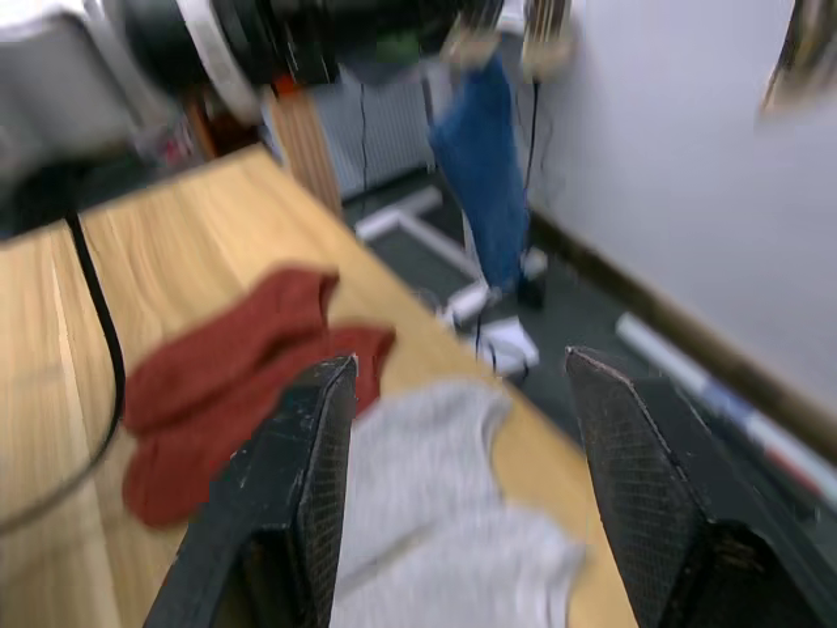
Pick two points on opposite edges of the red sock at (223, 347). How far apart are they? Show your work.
True size: about 16.9 cm
Opposite edges: (124, 408), (336, 278)
Size in pixels = sqrt((336 - 124)^2 + (408 - 278)^2) = 249 px
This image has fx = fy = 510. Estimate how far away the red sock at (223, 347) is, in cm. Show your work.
Depth = focal length * true size / size in pixels = 510 * 16.9 / 249 = 34.6 cm
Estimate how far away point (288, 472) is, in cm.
6.4
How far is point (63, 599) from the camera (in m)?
0.261
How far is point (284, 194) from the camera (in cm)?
52.0
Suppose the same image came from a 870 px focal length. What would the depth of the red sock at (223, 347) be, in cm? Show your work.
Depth = focal length * true size / size in pixels = 870 * 16.9 / 249 = 59.0 cm
